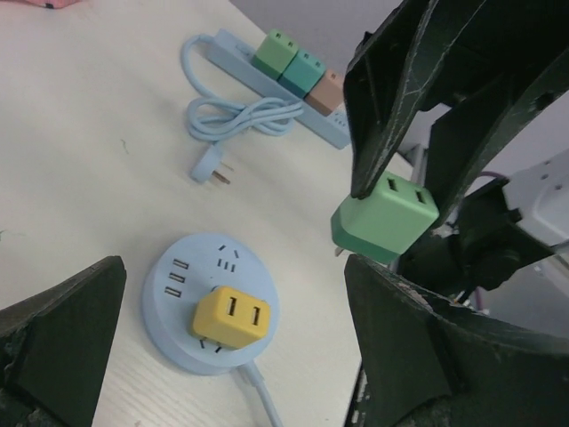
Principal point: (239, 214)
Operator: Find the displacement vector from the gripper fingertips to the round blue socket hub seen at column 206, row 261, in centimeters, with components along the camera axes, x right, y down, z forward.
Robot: (-2.5, 1.9, 15.7)
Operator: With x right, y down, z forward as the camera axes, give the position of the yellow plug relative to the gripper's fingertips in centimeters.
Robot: (-0.3, 4.5, 9.4)
